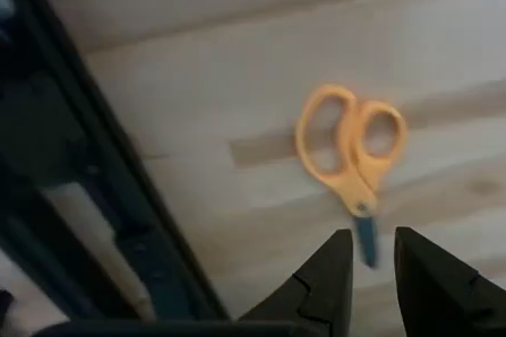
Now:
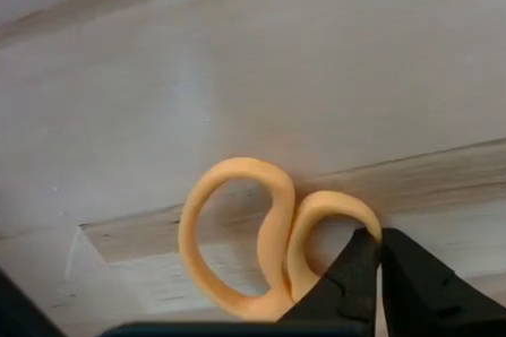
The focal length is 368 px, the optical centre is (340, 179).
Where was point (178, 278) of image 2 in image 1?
[285, 178]
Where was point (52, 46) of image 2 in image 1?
[252, 27]
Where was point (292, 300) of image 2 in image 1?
[366, 180]
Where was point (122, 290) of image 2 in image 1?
[241, 191]
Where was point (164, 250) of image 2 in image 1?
[283, 156]
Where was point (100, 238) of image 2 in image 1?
[239, 151]
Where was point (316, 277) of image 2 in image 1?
[380, 166]
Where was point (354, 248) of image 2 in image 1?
on the gripper
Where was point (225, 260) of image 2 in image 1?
[320, 163]
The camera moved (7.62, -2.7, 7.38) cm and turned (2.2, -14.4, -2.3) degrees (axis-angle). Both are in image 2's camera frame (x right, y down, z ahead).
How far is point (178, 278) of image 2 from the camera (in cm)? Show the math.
Same point in image 1: (285, 178)
Lens distortion: small
With the camera's turn undone = (285, 178) rotated by (-2.2, 14.4, 2.3) degrees = (378, 192)
Disparity in x = 378 - 178 = 200 px
Pixels from centre = 378 - 340 = 38 px
Depth = (focal length × move right - pixels from centre × move ahead) / disparity = (368 × 7.62 - 38 × 7.38) / 200 = (2804.16 - 280.44) / 200 = 2523.72 / 200 = 12.6 cm
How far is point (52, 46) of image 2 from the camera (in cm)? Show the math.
Same point in image 1: (252, 27)
Lens distortion: small
With the camera's turn undone = (252, 27) rotated by (-2.2, 14.4, 2.3) degrees = (352, 45)
Disparity in x = 352 - 52 = 300 px
Pixels from centre = 352 - 340 = 12 px
Depth = (focal length × move right - pixels from centre × move ahead) / disparity = (368 × 7.62 - 12 × 7.38) / 300 = (2804.16 - 88.56) / 300 = 2715.6 / 300 = 9.1 cm
